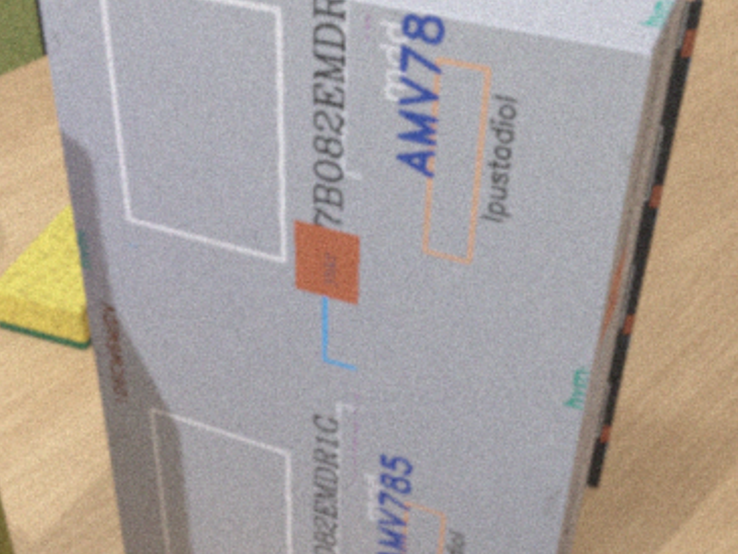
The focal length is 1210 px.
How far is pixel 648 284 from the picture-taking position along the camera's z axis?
0.763 m

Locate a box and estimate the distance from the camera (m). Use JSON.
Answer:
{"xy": [352, 251], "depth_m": 0.413}

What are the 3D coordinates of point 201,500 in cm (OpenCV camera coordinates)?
(-7.4, 9.8, 52.8)

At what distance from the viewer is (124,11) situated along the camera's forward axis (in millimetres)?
390

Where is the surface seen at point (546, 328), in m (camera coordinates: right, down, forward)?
(0.058, 0.017, 0.401)

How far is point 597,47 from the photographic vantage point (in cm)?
33.7

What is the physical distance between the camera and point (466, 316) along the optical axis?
0.410 m

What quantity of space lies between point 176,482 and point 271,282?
13.7 centimetres

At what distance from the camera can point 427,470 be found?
1.514ft

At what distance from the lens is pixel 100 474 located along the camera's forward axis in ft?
2.048

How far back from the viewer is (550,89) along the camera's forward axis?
0.350 m

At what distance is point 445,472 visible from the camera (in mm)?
458
